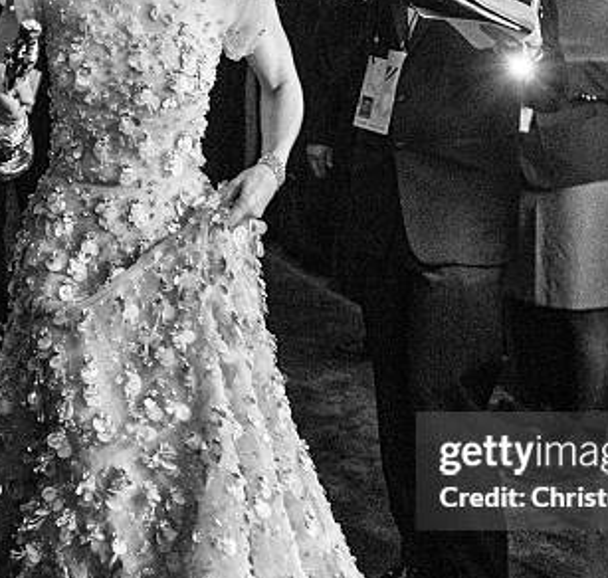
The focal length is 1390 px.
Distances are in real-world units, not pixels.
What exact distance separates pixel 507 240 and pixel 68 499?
103 cm

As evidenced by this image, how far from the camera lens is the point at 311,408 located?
175 inches

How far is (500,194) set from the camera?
9.11 ft

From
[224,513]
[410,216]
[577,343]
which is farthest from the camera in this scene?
[577,343]

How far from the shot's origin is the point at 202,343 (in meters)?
2.40

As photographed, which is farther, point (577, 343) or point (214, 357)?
point (577, 343)

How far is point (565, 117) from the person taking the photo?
3506mm

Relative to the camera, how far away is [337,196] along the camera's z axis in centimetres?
560

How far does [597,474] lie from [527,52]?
95cm

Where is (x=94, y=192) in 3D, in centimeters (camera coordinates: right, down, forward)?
(-37, -17, 248)

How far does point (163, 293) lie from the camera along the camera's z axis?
2413 millimetres

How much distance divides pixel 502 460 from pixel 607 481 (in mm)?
362

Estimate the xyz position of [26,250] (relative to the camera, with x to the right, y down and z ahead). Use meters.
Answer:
(-0.50, -0.07, 2.51)

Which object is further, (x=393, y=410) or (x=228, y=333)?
(x=393, y=410)

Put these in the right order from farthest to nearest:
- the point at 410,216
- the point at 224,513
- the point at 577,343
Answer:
the point at 577,343 > the point at 410,216 > the point at 224,513

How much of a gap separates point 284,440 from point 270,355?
0.16 m

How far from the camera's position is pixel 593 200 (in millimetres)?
3585

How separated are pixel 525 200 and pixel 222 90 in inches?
137

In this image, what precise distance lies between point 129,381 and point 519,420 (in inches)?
65.8

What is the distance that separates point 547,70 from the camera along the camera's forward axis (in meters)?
2.70

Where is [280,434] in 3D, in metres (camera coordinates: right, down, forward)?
(-0.04, 0.26, 2.53)

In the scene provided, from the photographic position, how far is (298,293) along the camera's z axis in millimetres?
6055
